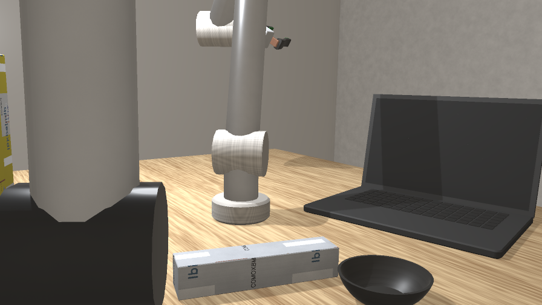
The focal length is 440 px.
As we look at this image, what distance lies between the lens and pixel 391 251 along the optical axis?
2.021ft

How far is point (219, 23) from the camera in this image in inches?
36.97

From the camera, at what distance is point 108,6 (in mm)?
269

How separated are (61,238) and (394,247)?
0.480 metres

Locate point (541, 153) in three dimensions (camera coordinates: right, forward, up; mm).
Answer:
(463, 752, -2)

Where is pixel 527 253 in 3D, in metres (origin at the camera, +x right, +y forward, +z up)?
(0.361, 0.619, -0.142)

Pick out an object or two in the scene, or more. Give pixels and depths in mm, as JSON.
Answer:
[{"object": "box", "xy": [253, 267], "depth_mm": 489}, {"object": "laptop", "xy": [447, 172], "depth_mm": 849}, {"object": "bowl", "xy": [385, 279], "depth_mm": 504}]

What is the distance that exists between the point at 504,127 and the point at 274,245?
0.516 metres

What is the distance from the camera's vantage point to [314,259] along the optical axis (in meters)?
0.515

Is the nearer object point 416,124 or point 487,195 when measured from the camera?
point 487,195

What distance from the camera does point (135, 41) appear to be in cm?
29.6

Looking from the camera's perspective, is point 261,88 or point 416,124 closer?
point 261,88

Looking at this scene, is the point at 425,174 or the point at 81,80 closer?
the point at 81,80

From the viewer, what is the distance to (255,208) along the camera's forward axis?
71.7cm

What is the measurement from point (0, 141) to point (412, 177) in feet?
2.353

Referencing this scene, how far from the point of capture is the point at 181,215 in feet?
2.514

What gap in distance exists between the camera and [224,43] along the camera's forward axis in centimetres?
97.0

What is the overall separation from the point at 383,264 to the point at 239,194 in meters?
0.289
